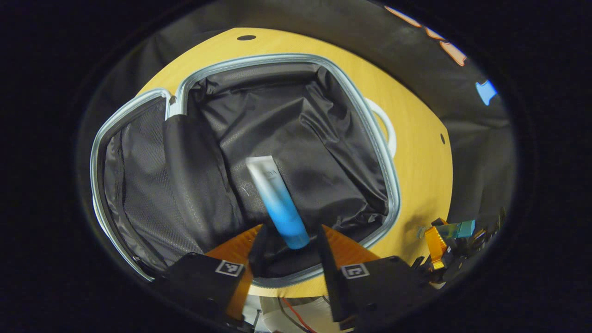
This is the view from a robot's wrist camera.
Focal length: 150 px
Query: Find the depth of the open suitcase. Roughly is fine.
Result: 191mm
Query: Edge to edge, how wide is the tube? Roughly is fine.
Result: 32mm
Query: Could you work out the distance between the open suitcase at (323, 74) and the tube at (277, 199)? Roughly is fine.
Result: 224mm
